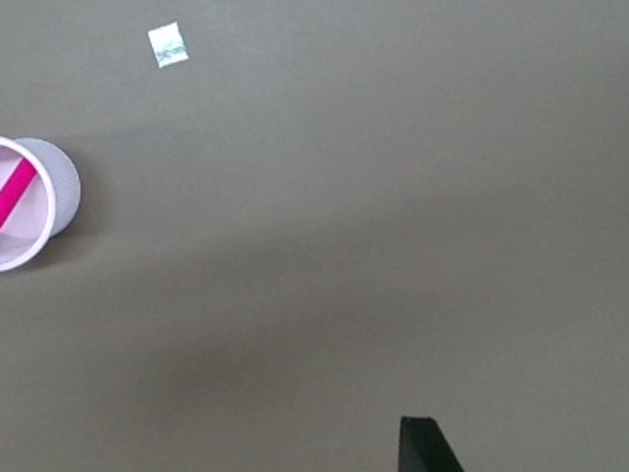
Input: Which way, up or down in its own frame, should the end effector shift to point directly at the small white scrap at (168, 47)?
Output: Up
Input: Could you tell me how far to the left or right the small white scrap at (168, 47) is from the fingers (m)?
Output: Left 0.046 m
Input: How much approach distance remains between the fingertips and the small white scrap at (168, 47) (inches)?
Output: 15.0 in
